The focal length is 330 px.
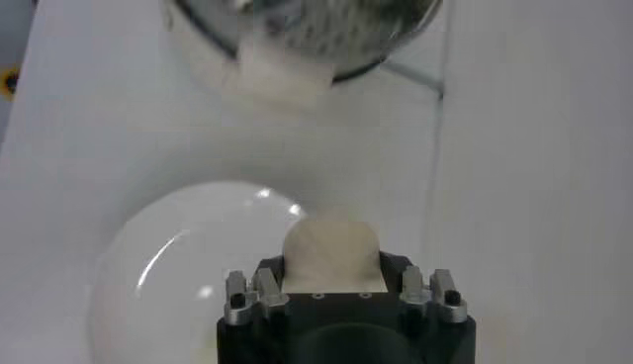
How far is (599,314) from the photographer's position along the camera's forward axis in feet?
1.09

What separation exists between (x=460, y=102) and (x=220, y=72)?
40.9cm

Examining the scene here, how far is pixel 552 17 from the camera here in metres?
0.45

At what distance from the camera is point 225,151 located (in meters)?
0.45

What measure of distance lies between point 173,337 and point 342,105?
404 mm

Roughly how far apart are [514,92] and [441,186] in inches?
7.33

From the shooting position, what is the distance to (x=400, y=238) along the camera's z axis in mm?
547

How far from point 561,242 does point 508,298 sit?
98mm

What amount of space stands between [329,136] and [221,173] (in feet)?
0.57

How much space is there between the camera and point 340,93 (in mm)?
516

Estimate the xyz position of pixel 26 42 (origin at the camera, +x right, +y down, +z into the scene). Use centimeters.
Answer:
(-70.9, -35.3, 78.3)

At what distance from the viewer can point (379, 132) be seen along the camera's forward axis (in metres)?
0.54

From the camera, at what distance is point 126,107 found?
1.322 ft

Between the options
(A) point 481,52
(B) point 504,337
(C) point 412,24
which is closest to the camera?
(C) point 412,24

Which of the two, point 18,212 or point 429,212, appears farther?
point 429,212

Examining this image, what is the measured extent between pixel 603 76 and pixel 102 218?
2.016 ft

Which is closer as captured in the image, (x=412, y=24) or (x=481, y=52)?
(x=412, y=24)

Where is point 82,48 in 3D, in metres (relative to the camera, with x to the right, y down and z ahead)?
(-0.285, -0.167, 0.388)

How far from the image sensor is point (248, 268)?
0.45 metres

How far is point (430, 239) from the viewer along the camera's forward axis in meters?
0.57

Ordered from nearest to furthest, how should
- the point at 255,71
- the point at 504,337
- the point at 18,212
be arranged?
1. the point at 255,71
2. the point at 18,212
3. the point at 504,337

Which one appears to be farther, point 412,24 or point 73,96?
point 73,96

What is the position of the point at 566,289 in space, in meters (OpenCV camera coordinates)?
(0.279, 0.114, 0.364)
